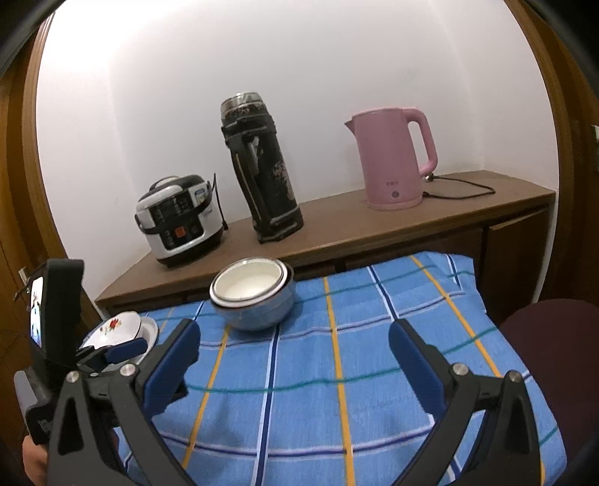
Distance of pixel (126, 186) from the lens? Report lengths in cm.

Somewhere near 72 cm.

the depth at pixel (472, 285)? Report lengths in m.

Maybe 0.29 m.

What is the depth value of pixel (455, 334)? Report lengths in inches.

It's roughly 8 in from the lens.

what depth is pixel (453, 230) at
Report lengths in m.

Close to 0.37 m.

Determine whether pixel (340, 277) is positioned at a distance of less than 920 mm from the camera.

Yes.

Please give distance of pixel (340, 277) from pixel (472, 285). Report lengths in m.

About 0.24 m apart.

